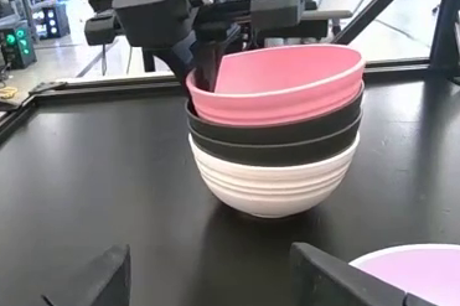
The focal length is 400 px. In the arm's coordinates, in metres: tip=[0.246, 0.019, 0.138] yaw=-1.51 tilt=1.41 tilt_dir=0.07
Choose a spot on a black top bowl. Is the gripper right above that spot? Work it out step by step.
Black top bowl: at (289, 154)
Where the gripper would land: below the picture
Offset right in the picture ≈ 0.068 m
Offset up in the picture ≈ 0.187 m
Picture right, in the arm's axes = (cos(yaw), sin(yaw)) = (cos(-1.51), sin(-1.51)) = (0.061, -0.998)
Picture up, in the arm's axes = (-sin(yaw), cos(yaw)) = (0.998, 0.061)
Move = offset right * picture right + offset up * picture up = 0.068 * (0.061, -0.998) + 0.187 * (0.998, 0.061) = (0.191, -0.056) m
Target = tip + move = (0.246, 0.019) + (0.191, -0.056) = (0.437, -0.037) m
Distance to move = sqrt(0.191^2 + (-0.056)^2) = 0.199 m
Lined up (within 0.02 m)? 0.199 >= 0.02, so no
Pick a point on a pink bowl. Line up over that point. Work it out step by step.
Pink bowl: at (278, 97)
Where the gripper would land: below the picture
Offset right in the picture ≈ 0.060 m
Offset up in the picture ≈ 0.189 m
Picture right, in the arm's axes = (cos(yaw), sin(yaw)) = (cos(-1.51), sin(-1.51)) = (0.061, -0.998)
Picture up, in the arm's axes = (-sin(yaw), cos(yaw)) = (0.998, 0.061)
Move = offset right * picture right + offset up * picture up = 0.060 * (0.061, -0.998) + 0.189 * (0.998, 0.061) = (0.192, -0.048) m
Target = tip + move = (0.246, 0.019) + (0.192, -0.048) = (0.438, -0.029) m
Distance to move = sqrt(0.192^2 + (-0.048)^2) = 0.198 m
Already lined up (within 0.02 m)? 0.198 >= 0.02, so no
